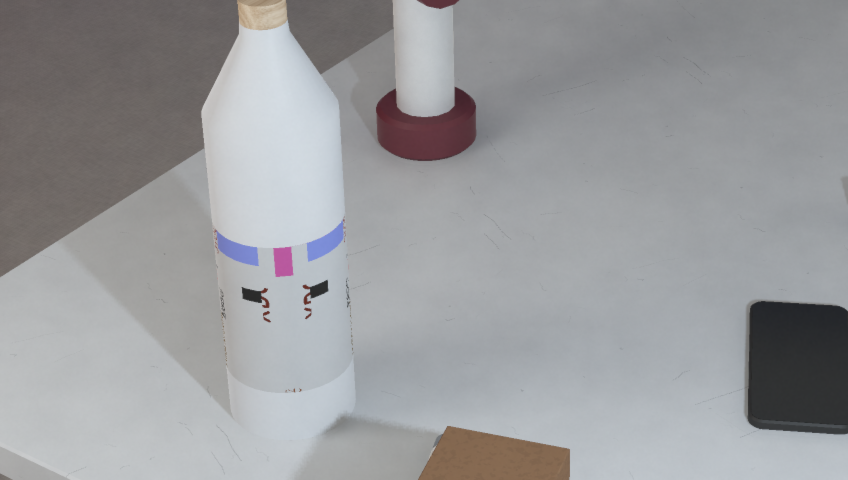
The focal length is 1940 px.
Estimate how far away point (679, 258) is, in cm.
151.0
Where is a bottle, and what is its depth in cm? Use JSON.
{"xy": [279, 232], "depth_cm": 124.0}
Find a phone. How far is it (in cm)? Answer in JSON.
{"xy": [798, 367], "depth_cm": 136.9}
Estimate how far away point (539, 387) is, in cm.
137.1
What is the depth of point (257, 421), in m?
1.33
